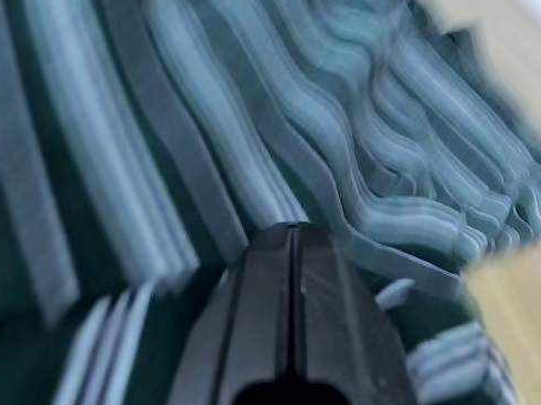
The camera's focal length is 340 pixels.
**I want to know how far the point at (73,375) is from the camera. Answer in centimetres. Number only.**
6.7

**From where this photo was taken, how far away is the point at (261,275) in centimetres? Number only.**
6.4

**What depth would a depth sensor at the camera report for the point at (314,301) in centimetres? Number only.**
5.9

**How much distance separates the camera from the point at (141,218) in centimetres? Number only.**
8.9

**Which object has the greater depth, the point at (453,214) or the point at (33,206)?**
point at (453,214)

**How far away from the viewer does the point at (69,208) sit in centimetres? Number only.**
8.7

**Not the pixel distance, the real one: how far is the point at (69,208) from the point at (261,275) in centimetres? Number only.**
5.7

